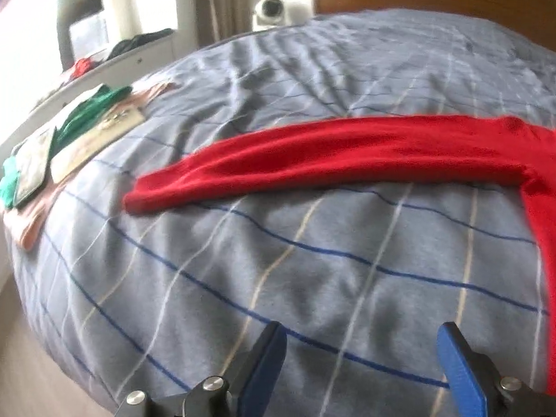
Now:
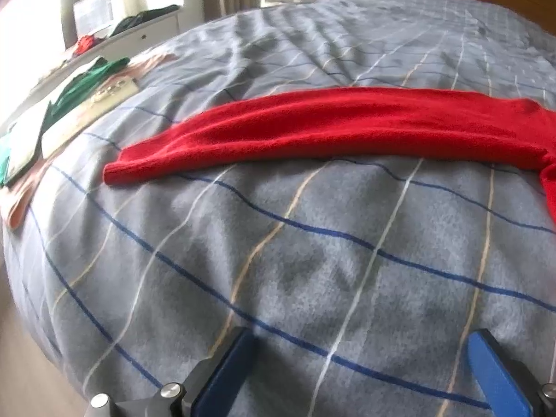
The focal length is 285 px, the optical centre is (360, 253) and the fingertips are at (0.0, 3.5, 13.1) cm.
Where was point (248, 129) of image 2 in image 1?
[257, 162]
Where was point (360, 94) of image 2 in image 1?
[355, 125]
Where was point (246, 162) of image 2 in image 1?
[257, 193]
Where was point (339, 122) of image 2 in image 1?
[337, 153]
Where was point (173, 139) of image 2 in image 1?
[187, 171]
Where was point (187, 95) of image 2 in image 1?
[194, 126]
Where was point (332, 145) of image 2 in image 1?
[333, 176]
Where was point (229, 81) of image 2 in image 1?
[232, 113]
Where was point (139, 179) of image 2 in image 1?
[159, 207]
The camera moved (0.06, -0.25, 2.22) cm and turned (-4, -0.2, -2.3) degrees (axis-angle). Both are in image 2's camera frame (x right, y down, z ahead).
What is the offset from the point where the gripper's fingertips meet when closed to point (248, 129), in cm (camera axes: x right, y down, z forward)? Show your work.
Same point in image 1: (257, 162)
Lens distortion: too large to triangulate
Depth ≈ 15.8 cm
Right of the camera ≈ -7.0 cm
Down from the camera ≈ -7.8 cm
Offset = (right, down, depth) - fingertips = (-7.0, -7.8, 15.8) - (0.0, 3.5, 13.1) = (-7.0, -11.3, 2.7) cm
Is that point where the fingertips would close? no
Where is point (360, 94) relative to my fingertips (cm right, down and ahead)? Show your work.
Same point in image 1: (355, 125)
Lens distortion: too large to triangulate
Depth ≈ 19.7 cm
Right of the camera ≈ 0.0 cm
Down from the camera ≈ -12.4 cm
Offset = (right, down, depth) - fingertips = (0.0, -12.4, 19.7) - (0.0, 3.5, 13.1) = (0.0, -15.9, 6.6) cm
Is that point where the fingertips would close? no
